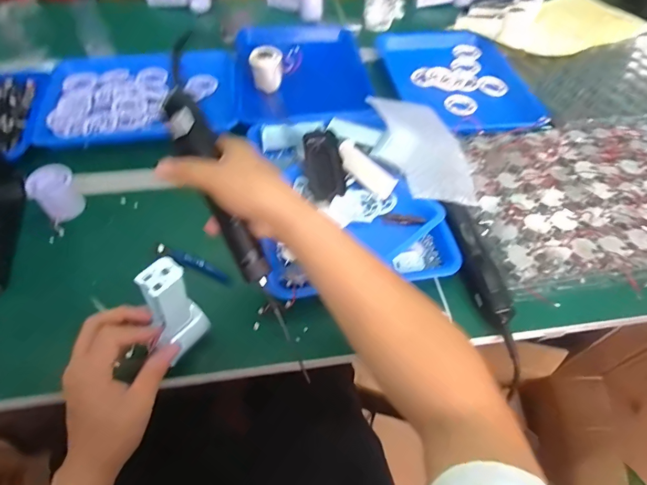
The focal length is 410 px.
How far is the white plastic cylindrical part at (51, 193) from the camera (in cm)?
56.9
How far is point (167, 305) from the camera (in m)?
0.389
